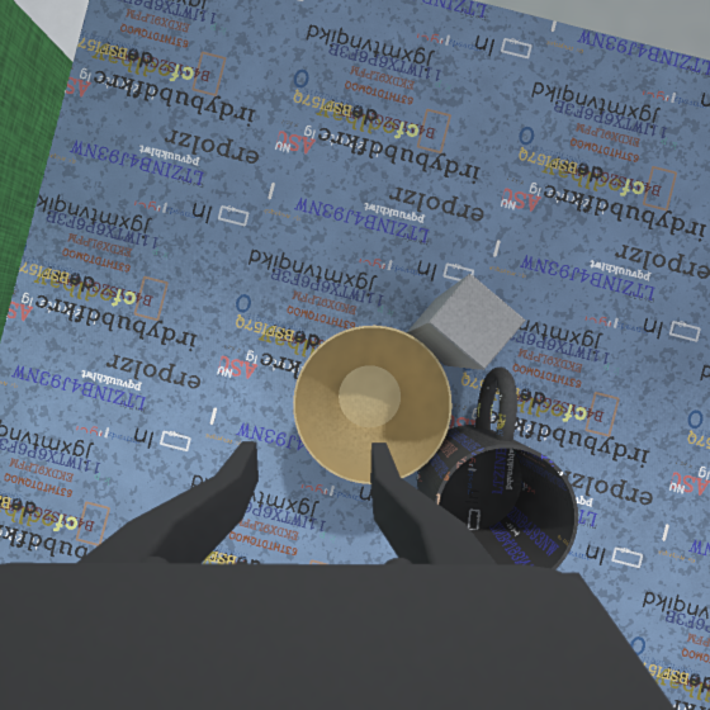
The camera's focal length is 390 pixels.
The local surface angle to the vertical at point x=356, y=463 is 24 deg.
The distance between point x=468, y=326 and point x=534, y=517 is 6 inches.
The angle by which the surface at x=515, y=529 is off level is 89 deg.
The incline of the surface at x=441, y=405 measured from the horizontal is 74 deg.
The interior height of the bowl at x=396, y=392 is 2 inches.
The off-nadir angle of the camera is 0 deg.
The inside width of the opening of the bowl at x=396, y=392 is 4 inches.
